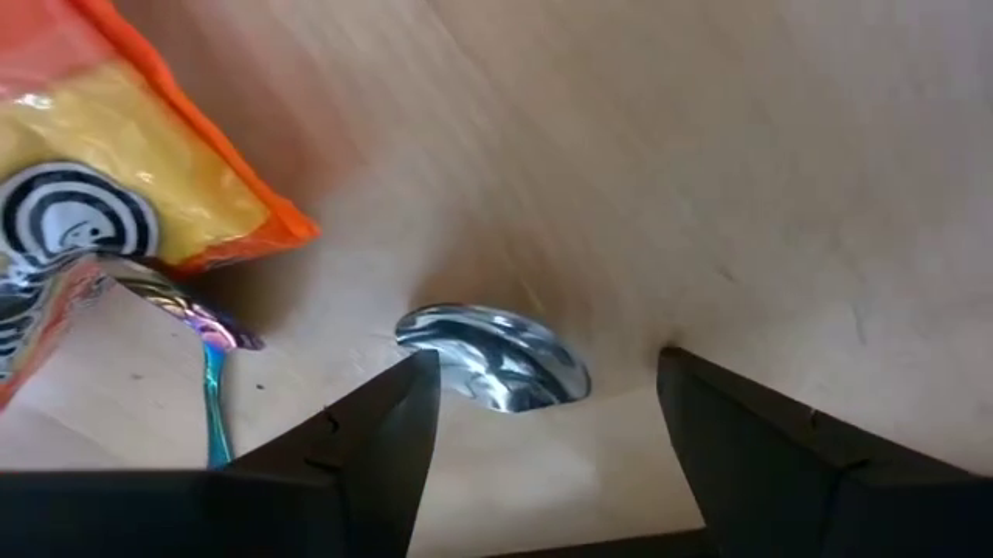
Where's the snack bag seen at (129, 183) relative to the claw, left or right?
Looks like left.
